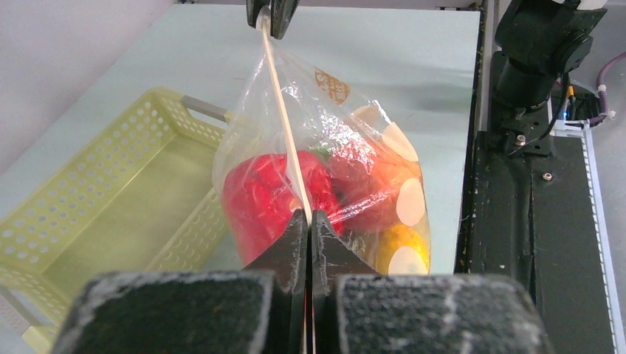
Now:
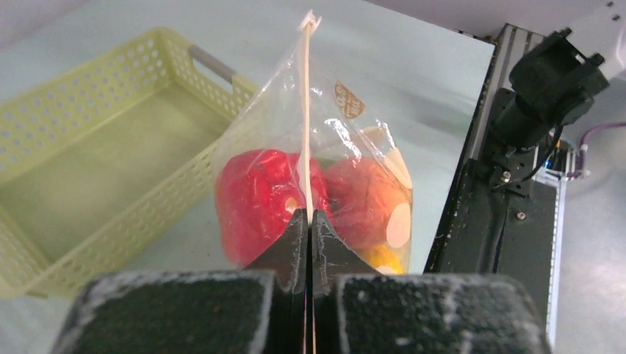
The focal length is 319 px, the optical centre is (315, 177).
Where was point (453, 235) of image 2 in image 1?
[478, 214]
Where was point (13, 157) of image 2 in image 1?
[54, 237]
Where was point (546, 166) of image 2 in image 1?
[565, 118]
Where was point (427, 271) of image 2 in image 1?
[460, 255]
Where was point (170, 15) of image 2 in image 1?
[164, 74]
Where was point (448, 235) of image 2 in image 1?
[473, 215]
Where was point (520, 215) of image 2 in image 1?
[546, 176]
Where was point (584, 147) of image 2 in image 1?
[601, 87]
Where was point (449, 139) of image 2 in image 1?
[453, 117]
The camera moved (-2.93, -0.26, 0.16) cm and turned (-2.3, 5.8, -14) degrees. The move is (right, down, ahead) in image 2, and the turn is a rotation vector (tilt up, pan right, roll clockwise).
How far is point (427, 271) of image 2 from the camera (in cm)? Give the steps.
Match in image 1: (460, 255)
Lens distortion: small
With the camera's turn undone = (460, 255) rotated by (2.3, -5.8, 14) degrees = (401, 266)
Shift in x = 401 - 427 = -26 px
Pixels from centre = 401 - 315 = 86 px
Depth = (focal length × move right - pixels from centre × move ahead) / shift = (319 × (-2.93) - 86 × 0.16) / (-26) = (-934.67 - 13.76) / (-26) = -948.43 / (-26) = 36.5 cm
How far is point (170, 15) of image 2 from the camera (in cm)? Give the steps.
Match in image 1: (164, 74)
Lens distortion: small
With the camera's turn undone = (164, 74) rotated by (2.3, -5.8, 14) degrees = (154, 14)
Shift in x = 154 - 170 = -16 px
Pixels from centre = 154 - 315 = -161 px
Depth = (focal length × move right - pixels from centre × move ahead) / shift = (319 × (-2.93) - (-161) × 0.16) / (-16) = (-934.67 - (-25.76)) / (-16) = -908.91 / (-16) = 56.8 cm
